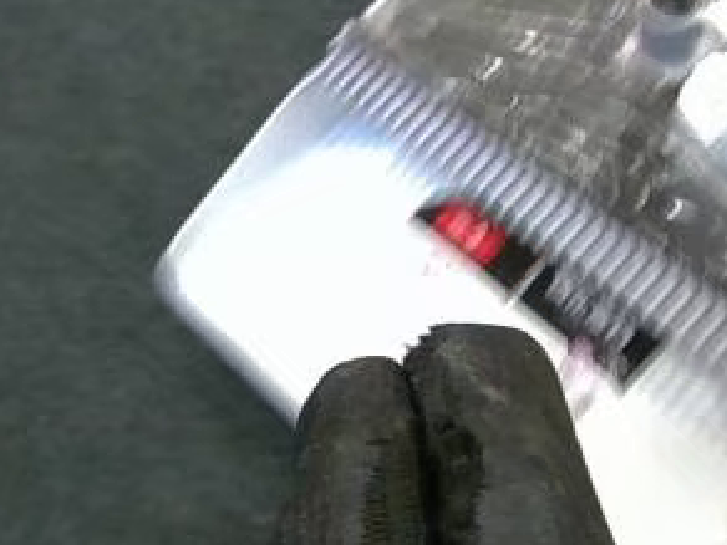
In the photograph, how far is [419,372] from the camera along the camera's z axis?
88 mm

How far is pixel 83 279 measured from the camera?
1.701 feet

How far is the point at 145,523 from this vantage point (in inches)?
17.82

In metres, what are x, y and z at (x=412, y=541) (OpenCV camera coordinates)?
(0.003, 0.018, 0.070)

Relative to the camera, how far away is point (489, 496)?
0.070 metres

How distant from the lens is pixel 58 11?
0.626 meters

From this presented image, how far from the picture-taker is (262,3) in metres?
0.624

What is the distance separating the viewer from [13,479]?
0.465m

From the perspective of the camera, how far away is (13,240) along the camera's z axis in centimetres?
53.4

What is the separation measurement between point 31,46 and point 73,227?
0.145 m

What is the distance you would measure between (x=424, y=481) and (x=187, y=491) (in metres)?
0.398

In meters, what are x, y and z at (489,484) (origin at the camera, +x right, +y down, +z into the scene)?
(0.009, 0.014, 0.071)

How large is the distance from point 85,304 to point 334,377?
17.20 inches

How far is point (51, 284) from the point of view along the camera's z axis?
0.518 m

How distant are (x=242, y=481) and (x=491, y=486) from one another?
1.312ft

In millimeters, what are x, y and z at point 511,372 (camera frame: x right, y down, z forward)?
(12, 8, 84)
